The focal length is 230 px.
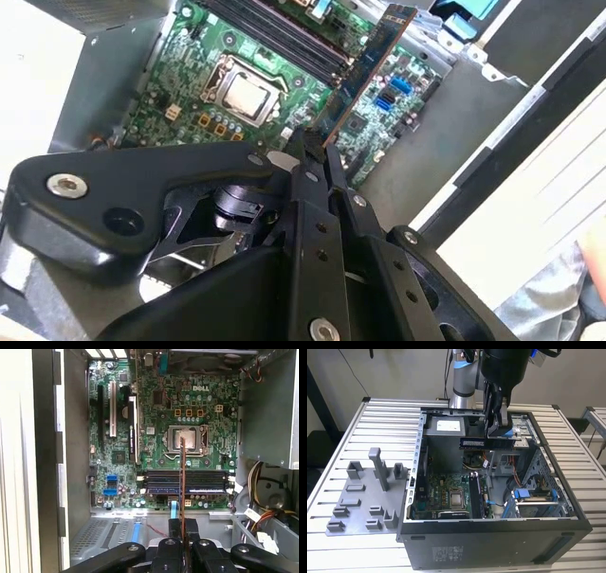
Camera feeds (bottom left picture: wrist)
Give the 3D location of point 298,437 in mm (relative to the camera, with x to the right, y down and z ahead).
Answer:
(158, -25, 231)

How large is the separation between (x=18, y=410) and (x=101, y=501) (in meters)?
0.208

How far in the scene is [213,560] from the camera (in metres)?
0.098

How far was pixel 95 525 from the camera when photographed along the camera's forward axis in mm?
372

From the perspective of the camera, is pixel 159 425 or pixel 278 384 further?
pixel 159 425

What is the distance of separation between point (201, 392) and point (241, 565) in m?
0.311

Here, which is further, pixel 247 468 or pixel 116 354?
pixel 247 468

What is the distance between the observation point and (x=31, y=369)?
22.2cm

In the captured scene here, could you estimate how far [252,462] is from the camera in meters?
0.385

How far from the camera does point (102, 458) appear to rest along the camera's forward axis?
384 mm

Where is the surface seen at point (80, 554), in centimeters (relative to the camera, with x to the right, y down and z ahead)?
(-8.3, 11.3, 28.1)

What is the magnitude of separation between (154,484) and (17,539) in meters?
0.270

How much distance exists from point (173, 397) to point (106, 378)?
0.111 metres

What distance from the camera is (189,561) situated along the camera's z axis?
0.415 ft

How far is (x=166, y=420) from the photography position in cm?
37.3

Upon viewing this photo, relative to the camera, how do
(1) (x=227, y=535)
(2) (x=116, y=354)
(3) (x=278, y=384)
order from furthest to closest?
(1) (x=227, y=535), (2) (x=116, y=354), (3) (x=278, y=384)

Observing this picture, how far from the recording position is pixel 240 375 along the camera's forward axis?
0.366m

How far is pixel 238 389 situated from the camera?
363 mm

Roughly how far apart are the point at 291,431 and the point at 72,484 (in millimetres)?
276

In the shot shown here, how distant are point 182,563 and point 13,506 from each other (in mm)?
407

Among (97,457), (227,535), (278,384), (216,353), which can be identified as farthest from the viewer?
(227,535)

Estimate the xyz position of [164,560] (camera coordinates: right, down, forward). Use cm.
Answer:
(0.7, 4.3, 9.9)

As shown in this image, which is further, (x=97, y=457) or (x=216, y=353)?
(x=97, y=457)
